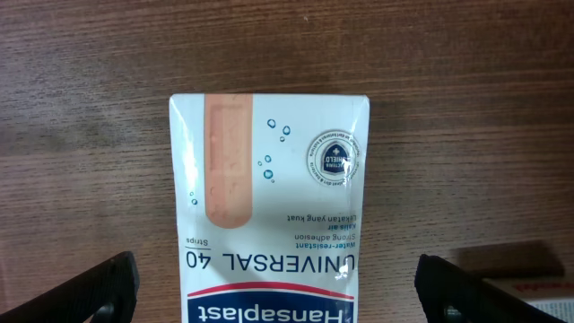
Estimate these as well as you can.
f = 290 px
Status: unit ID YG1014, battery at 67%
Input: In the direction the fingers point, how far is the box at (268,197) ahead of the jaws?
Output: About 2.9 centimetres.
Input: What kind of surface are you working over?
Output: I'm working over a dark brown surface with a wood grain.
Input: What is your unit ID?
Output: My unit ID is YG1014.
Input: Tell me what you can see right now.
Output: I see a mostly white Hansaplast plaster pack lying upside down on a dark wood-grain surface, with black gripper fingers at the lower edges and part of another object at the lower right.
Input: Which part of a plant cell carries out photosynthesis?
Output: The chloroplast
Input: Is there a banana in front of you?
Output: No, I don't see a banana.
